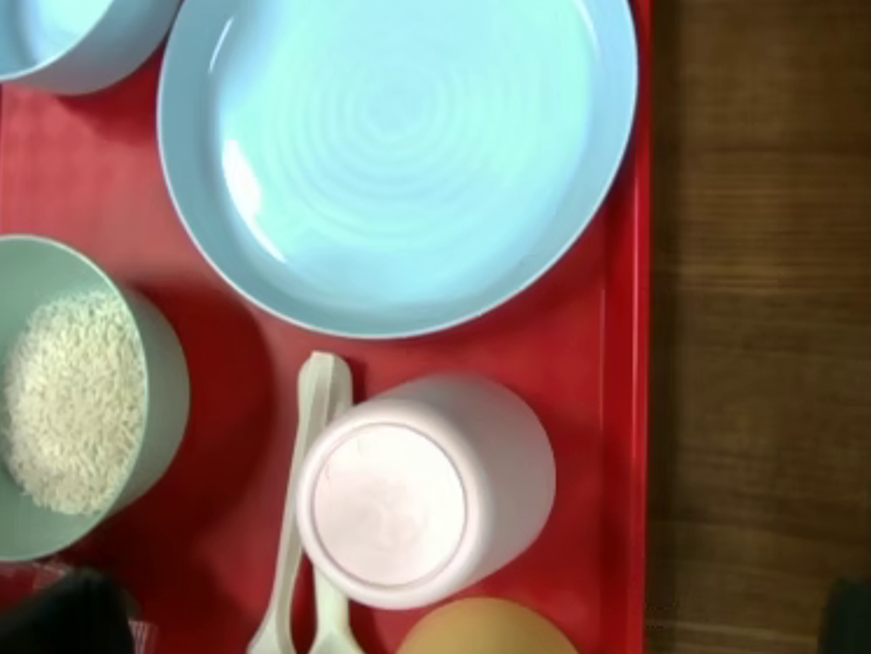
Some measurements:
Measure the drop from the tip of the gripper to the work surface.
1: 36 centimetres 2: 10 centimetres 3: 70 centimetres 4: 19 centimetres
4: 19 centimetres

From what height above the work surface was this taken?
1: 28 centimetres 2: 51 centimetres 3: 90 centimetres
1: 28 centimetres

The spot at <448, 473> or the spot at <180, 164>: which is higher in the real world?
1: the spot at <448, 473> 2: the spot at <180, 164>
1: the spot at <448, 473>

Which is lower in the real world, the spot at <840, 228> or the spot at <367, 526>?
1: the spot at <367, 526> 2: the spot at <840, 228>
2: the spot at <840, 228>

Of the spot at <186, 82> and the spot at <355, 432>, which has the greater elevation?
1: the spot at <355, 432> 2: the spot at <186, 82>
1: the spot at <355, 432>

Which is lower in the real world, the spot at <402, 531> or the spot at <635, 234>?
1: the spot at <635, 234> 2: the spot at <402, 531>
1: the spot at <635, 234>

